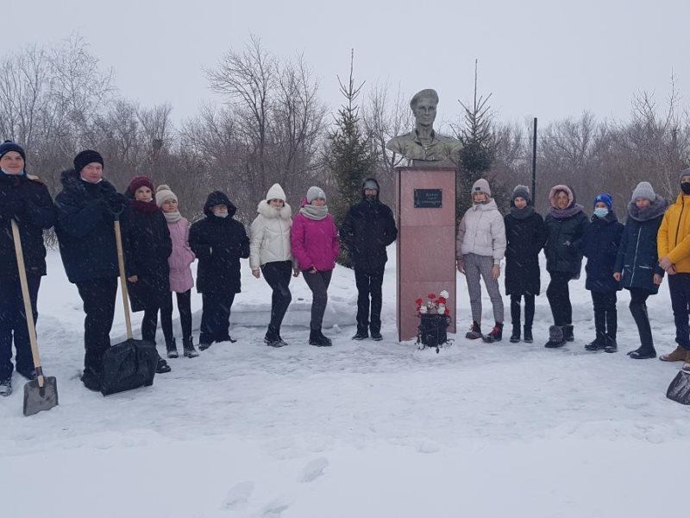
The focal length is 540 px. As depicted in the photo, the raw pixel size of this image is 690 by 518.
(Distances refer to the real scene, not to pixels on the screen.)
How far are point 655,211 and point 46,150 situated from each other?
673 inches

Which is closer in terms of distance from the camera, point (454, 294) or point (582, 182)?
point (454, 294)

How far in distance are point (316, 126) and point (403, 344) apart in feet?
45.7

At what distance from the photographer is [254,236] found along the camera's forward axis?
6.21 metres

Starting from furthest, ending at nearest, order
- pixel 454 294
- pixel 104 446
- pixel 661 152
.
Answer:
1. pixel 661 152
2. pixel 454 294
3. pixel 104 446

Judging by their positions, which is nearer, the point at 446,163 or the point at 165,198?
the point at 165,198

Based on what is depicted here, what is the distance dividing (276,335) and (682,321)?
4.28m

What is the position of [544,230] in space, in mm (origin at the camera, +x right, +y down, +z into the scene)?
(2297, -332, 6195)

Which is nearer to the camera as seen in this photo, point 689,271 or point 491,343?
point 689,271

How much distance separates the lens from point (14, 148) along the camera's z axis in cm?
426

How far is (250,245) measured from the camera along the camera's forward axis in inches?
244

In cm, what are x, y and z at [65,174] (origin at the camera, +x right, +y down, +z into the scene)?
(-235, -71, 452)

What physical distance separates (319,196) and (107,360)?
2.97m

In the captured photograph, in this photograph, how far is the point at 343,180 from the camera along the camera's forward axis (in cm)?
1136

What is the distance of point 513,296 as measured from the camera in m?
6.42

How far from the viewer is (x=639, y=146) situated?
19328 mm

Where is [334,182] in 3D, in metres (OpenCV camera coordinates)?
(-0.28, -1.98, 13.97)

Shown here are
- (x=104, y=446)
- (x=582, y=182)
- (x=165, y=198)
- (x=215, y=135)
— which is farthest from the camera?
(x=582, y=182)

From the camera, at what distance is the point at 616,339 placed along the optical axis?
623cm

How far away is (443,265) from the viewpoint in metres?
6.59

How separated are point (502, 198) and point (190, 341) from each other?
8320mm

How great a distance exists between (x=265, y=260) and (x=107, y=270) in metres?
1.99

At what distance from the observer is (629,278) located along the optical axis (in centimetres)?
541
